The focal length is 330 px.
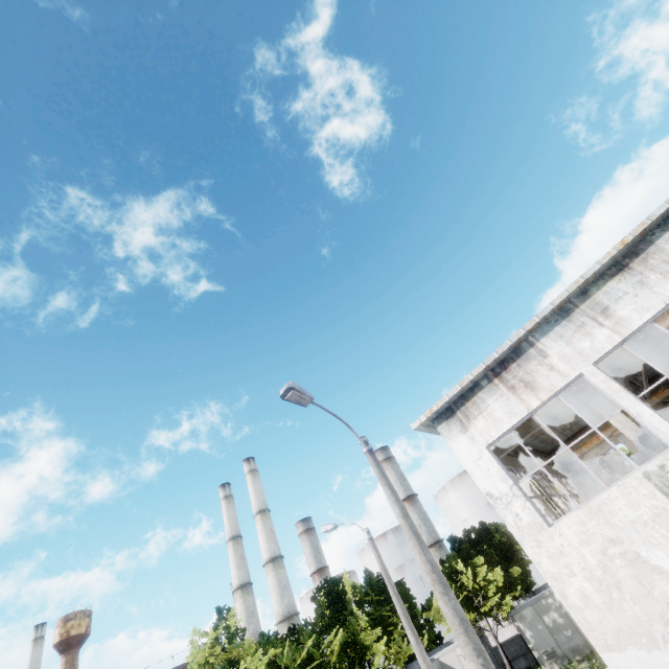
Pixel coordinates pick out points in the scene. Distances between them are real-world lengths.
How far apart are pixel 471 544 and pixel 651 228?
32.4 metres

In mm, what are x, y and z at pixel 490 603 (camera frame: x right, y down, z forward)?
(11110, 19136, 23781)

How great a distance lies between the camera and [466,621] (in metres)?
6.41

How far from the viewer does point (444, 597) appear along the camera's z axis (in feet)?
21.9

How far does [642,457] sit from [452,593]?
20.3 m

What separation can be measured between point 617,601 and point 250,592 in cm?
4885

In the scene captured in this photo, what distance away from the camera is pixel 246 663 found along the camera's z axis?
16828mm

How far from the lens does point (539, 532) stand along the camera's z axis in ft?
31.3

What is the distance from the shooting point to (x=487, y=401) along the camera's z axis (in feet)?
38.1

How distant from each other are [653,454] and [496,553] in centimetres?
2410

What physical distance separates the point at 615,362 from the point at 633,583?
6.93 meters

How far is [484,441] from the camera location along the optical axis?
36.9 ft

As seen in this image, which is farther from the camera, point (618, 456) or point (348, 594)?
point (618, 456)

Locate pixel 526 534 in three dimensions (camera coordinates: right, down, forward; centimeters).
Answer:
(557, 582, 972)

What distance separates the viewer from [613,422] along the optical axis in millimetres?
11445

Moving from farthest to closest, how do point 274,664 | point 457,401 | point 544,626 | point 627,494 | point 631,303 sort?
point 544,626 > point 274,664 > point 457,401 > point 631,303 > point 627,494

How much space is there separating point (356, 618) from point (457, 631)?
722 inches

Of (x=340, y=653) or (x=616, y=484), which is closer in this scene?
(x=616, y=484)

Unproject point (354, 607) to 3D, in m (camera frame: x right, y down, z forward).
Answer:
(1.33, 17.82, 21.81)

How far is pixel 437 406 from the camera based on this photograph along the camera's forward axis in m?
12.3

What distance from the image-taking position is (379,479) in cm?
848

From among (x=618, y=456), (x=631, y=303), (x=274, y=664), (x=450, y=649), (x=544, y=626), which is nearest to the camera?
(x=631, y=303)
